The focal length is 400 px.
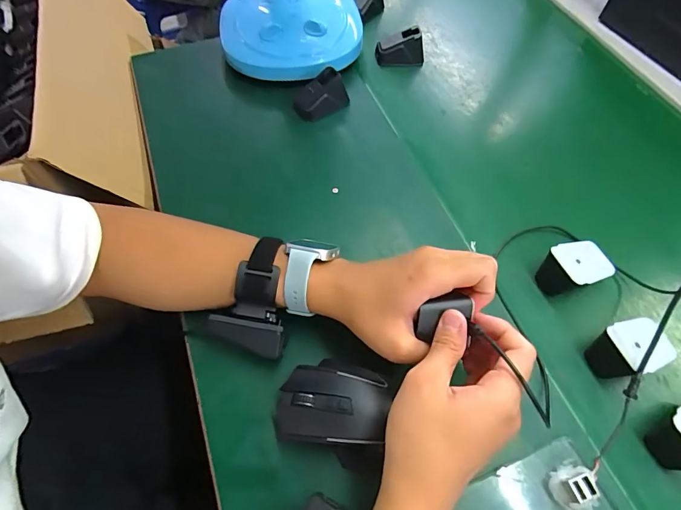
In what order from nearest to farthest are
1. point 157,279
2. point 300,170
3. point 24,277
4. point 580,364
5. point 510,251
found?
1. point 24,277
2. point 157,279
3. point 580,364
4. point 510,251
5. point 300,170

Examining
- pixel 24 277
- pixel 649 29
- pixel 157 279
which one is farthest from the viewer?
pixel 649 29

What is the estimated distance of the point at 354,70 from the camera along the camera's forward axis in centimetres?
57.1

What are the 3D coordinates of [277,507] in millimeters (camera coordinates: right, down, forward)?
(-49, 197, 315)

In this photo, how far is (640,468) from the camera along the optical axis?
33.8cm

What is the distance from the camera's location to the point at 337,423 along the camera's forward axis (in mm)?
308

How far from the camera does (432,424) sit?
0.255 meters

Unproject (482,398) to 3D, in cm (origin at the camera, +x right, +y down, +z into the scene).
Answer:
(9.0, 9.1, 25.7)

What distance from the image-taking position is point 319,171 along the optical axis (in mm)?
476

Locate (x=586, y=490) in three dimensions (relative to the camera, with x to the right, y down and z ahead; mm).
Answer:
(181, 173, 296)

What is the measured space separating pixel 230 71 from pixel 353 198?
27.5cm

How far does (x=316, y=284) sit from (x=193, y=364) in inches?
5.43

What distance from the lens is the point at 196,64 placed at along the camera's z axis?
1.899 ft

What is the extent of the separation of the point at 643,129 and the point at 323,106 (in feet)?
1.496

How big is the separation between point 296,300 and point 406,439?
0.142 m

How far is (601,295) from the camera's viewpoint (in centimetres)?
40.7

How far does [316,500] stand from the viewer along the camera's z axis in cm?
28.6

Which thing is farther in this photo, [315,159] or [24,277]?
[315,159]

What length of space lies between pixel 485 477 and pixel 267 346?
0.205m

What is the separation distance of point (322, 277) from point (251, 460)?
0.161 metres

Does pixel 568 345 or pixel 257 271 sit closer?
pixel 257 271

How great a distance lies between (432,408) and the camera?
260 millimetres

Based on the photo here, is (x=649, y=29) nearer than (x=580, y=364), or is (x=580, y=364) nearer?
(x=580, y=364)
